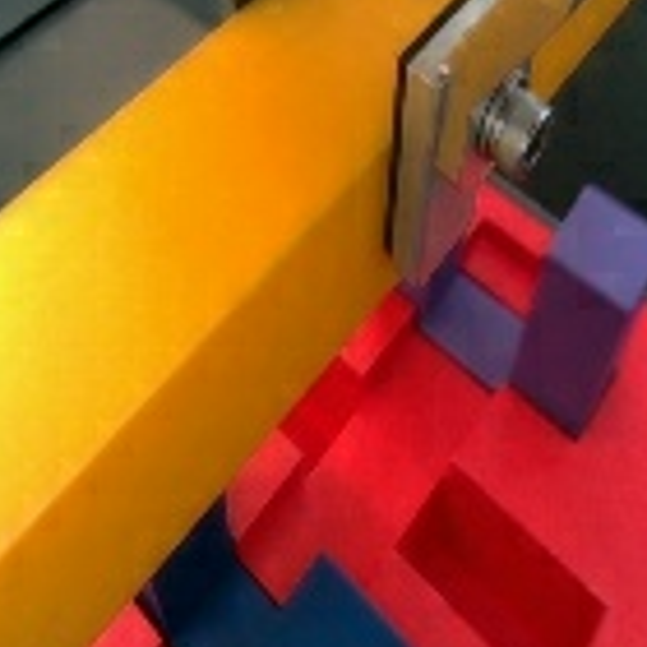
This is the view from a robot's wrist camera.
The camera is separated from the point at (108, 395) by 91 mm.
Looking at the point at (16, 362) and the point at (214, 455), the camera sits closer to the point at (16, 362).
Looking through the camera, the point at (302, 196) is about 109 mm away.
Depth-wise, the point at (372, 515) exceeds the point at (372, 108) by 142 mm.
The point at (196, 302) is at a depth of 98 mm.
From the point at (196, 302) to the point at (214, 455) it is 24 mm.
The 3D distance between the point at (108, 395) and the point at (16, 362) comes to 13 mm.
